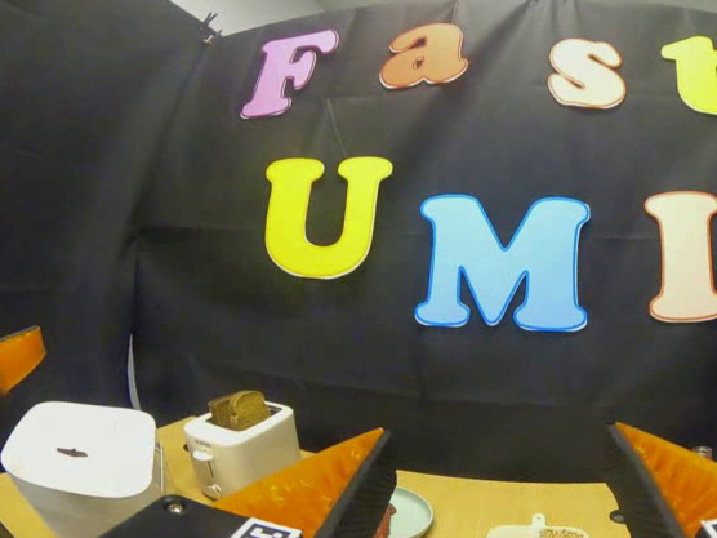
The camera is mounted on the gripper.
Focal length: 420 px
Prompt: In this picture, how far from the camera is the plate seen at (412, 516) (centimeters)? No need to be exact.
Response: 56cm

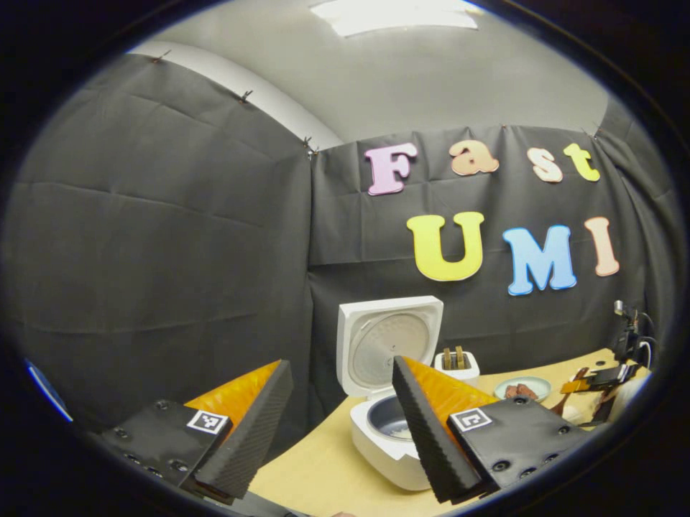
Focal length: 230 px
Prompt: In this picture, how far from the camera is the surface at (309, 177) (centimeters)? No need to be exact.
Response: 139cm

